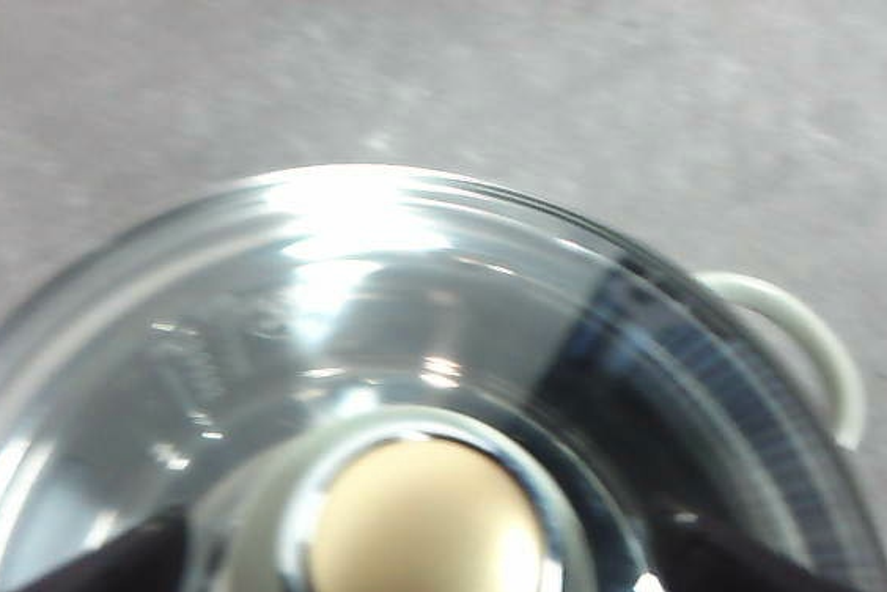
gripper has to go left to reach the lid located at (334,331)?
yes
What vertical correction in the tool frame aligns the tool tip with the lid located at (334,331)?
1.0 centimeters up
How far should I advance the hand so its fingertips are level with the lid located at (334,331)?
roughly 9.0 centimeters
